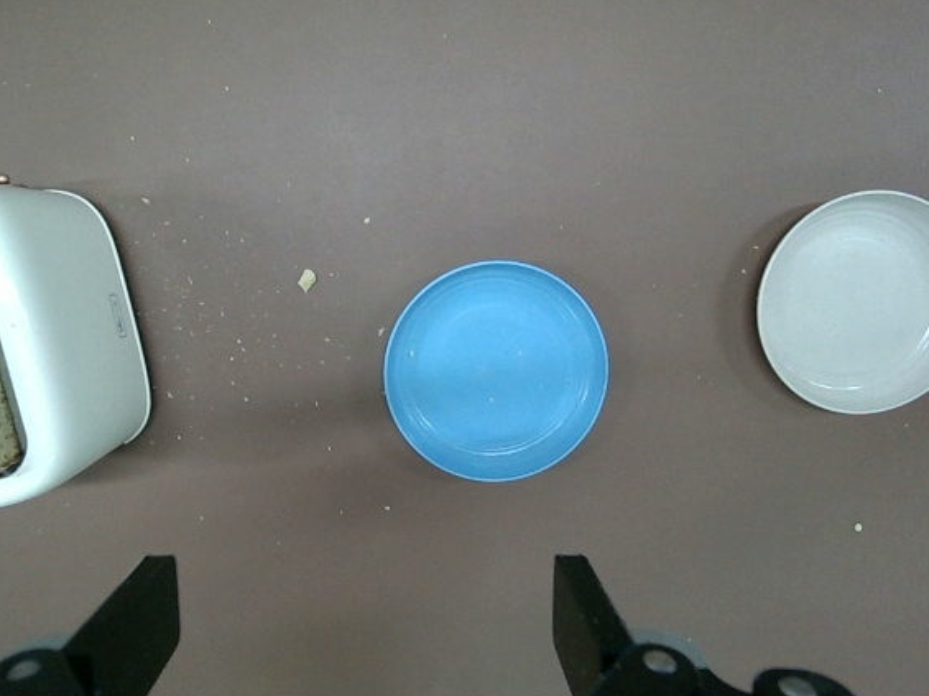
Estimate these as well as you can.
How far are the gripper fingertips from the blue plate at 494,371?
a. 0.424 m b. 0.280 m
a

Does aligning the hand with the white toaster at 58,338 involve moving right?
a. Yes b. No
b

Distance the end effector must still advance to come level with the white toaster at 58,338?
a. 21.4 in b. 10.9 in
b

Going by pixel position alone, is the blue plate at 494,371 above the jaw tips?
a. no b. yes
b

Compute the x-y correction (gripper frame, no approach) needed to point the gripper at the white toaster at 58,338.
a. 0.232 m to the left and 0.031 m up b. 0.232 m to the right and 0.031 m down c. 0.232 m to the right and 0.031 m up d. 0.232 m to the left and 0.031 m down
a

